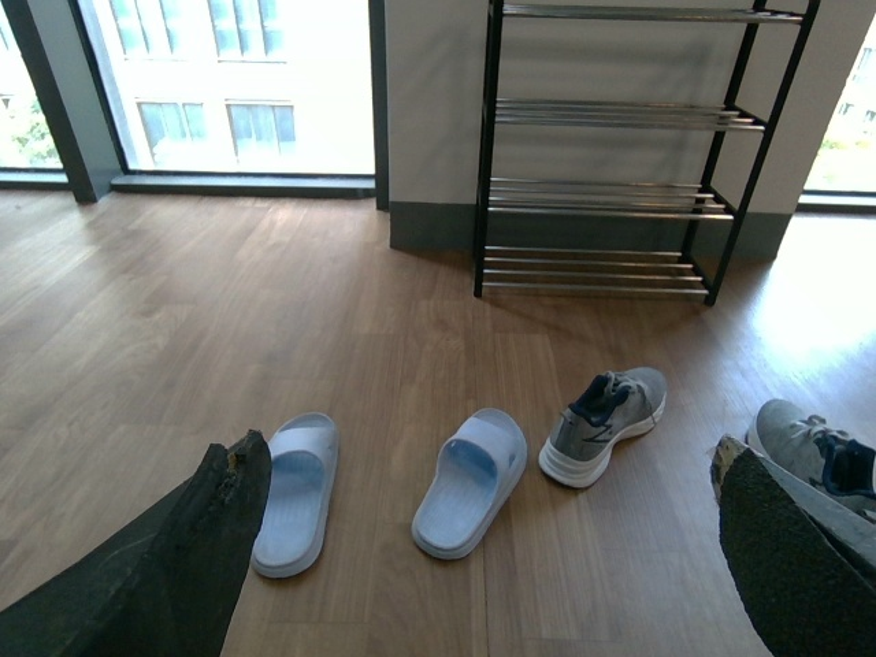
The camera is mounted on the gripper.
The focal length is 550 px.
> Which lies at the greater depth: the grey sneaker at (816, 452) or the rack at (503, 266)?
the rack
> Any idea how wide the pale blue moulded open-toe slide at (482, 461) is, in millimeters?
roughly 99 mm
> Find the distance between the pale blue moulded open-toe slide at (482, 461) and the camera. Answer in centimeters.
roughly 71.2 cm
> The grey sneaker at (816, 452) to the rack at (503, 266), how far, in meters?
roughly 0.720 m
